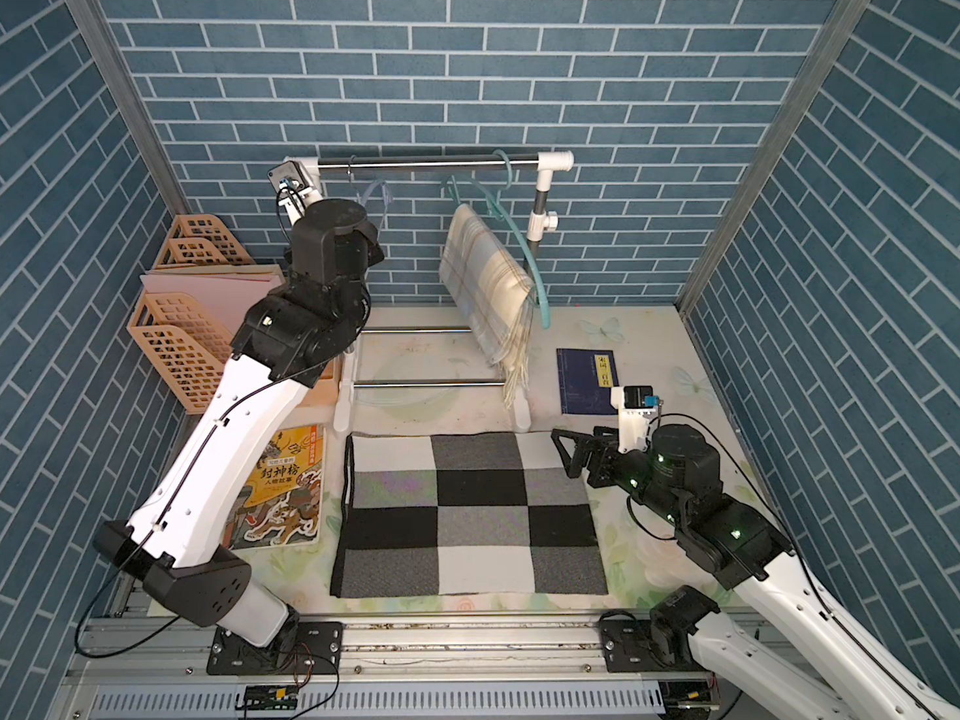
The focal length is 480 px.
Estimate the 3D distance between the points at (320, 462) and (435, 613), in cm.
34.1
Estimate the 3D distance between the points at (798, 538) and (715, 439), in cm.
42.3
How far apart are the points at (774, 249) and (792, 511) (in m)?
0.505
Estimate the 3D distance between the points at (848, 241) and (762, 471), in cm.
48.0
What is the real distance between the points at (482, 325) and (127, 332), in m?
0.631
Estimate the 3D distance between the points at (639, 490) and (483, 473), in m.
0.367
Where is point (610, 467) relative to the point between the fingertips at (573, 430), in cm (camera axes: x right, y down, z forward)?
2.3, 3.5, -9.4
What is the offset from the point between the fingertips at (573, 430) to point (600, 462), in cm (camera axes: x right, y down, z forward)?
0.5, 2.5, -10.8
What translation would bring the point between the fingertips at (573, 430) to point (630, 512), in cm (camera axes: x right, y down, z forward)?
5.5, 10.0, -8.3
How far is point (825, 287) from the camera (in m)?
0.821
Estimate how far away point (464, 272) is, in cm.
94.6
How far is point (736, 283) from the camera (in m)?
1.066
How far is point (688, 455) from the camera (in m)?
0.533
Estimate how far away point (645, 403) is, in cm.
63.9
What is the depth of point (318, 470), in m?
0.919
